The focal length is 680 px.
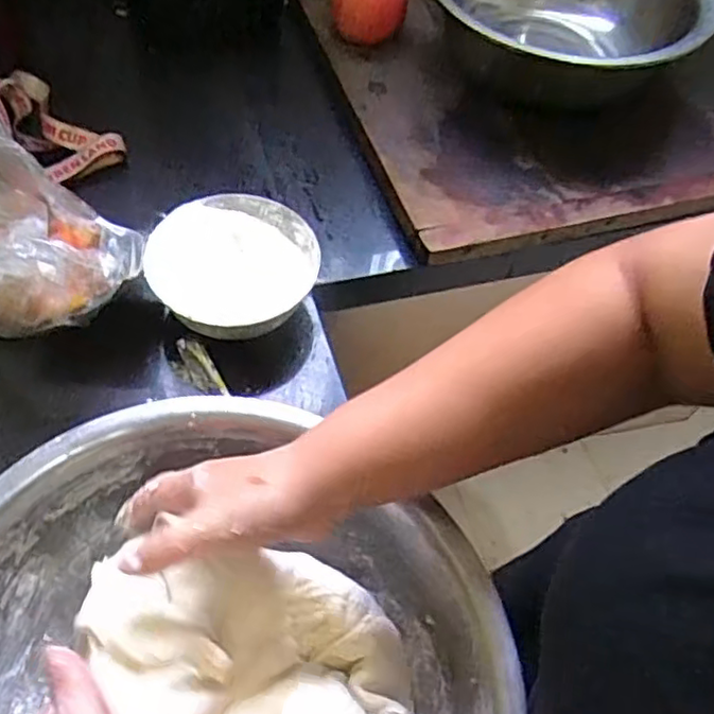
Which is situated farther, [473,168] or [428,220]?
[473,168]

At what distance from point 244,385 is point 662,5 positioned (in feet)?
2.089

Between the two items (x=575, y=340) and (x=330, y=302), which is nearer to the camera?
(x=575, y=340)

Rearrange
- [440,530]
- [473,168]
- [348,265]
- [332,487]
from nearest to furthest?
1. [332,487]
2. [440,530]
3. [348,265]
4. [473,168]

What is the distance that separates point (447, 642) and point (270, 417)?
0.580 ft

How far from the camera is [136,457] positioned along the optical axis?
0.451m

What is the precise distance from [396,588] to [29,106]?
65.3 centimetres

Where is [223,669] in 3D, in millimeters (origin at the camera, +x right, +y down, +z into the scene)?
(-72, 169, 365)

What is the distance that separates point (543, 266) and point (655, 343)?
373 millimetres

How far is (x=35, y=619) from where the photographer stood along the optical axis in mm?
442

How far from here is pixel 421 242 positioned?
658mm

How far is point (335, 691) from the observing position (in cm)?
38.7

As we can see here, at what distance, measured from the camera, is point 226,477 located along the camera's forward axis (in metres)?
0.357

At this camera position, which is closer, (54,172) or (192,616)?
(192,616)

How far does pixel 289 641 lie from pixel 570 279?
0.269 meters

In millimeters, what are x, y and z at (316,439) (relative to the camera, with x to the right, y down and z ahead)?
(-22, 43, 359)

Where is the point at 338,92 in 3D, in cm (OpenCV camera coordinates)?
(-2.1, -29.6, 76.6)

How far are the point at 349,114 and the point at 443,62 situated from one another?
11.6cm

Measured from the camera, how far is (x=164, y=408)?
43.7cm

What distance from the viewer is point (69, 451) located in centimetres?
41.8

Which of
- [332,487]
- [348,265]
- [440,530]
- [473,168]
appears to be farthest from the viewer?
[473,168]

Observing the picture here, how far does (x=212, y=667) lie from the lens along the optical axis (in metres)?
0.362

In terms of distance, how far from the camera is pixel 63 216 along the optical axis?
555 mm
